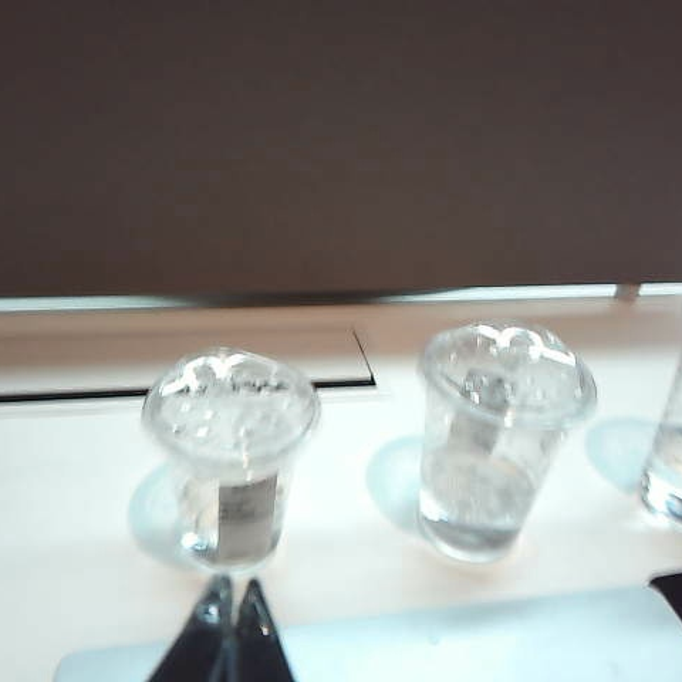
**Question:** Cutting a strip off one side of this photo to lose the laptop @ [402, 644] but keep the cup @ [233, 455], which side should I cut, left or right?
A: right B: left
**Answer:** A

**Question:** If the laptop @ [402, 644] were reflected across the gripper in the camera view, which side of the gripper would it end up on, left or right?
A: left B: right
**Answer:** A

**Question:** To tow the cup @ [233, 455] closer to the centre of the photo, which side of it should the rope be tied to, left or right?
A: right B: left
**Answer:** A

**Question:** Pulling a blind down over this picture from the top, which disappears first: the cup @ [233, 455] or the laptop @ [402, 644]?
A: the cup B: the laptop
**Answer:** A

